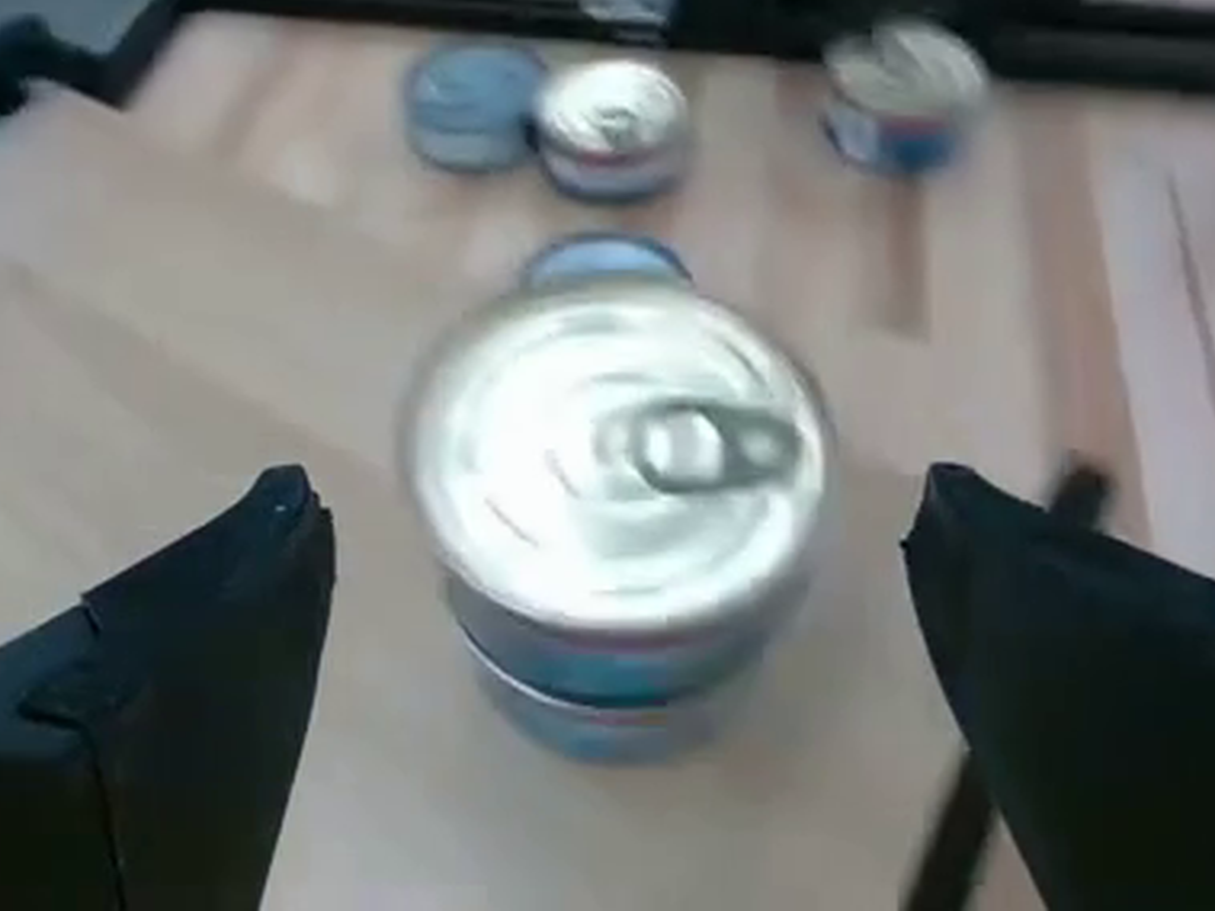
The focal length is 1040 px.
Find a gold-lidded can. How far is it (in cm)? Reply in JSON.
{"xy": [610, 107], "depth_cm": 57.4}
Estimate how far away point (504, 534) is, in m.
0.19
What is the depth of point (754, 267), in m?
0.55
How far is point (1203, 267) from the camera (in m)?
0.53
